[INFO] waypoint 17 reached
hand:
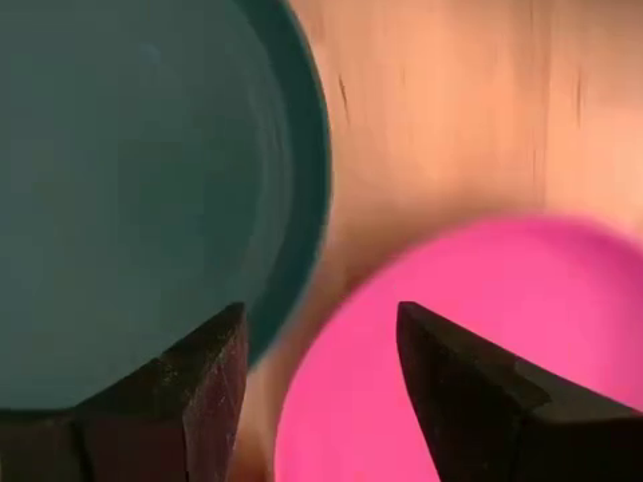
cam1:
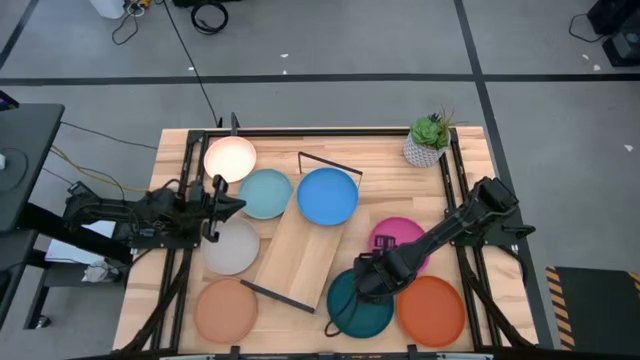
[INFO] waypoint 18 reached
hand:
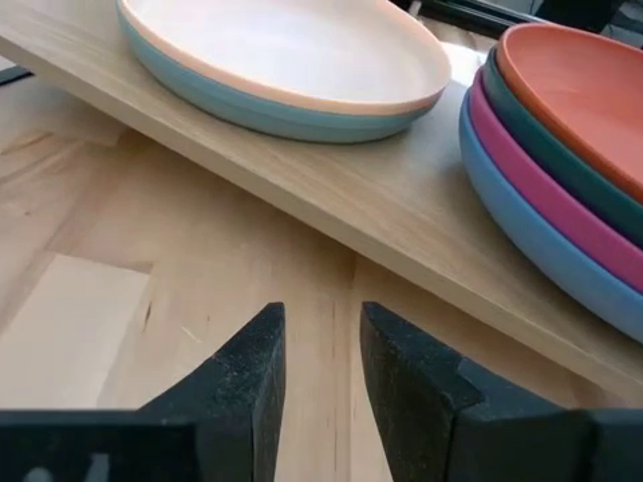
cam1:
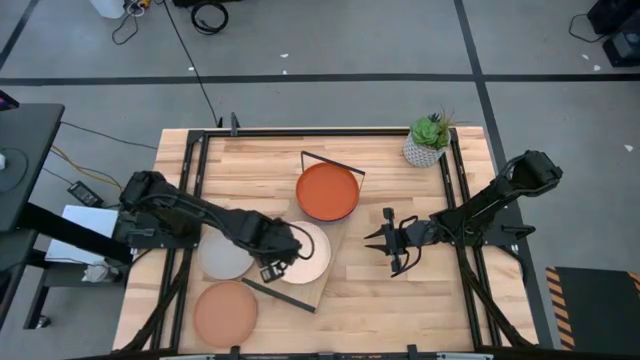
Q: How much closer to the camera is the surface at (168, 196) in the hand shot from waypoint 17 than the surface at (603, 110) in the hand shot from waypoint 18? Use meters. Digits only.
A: 0.08
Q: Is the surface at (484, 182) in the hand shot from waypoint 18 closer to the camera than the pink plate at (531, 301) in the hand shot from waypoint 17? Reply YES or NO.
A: YES
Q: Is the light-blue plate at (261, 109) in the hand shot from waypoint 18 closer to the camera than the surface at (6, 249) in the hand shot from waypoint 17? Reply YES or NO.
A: NO
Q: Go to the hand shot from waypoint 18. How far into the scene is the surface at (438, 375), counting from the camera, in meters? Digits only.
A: 0.07
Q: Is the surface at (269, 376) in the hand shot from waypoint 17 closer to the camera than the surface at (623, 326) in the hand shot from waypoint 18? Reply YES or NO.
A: NO
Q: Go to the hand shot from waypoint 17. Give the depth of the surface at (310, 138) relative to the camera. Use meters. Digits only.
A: 0.17
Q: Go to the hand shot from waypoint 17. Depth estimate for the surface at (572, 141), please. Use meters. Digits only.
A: 0.19
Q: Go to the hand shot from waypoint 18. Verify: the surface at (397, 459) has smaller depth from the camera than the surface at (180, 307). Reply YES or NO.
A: YES
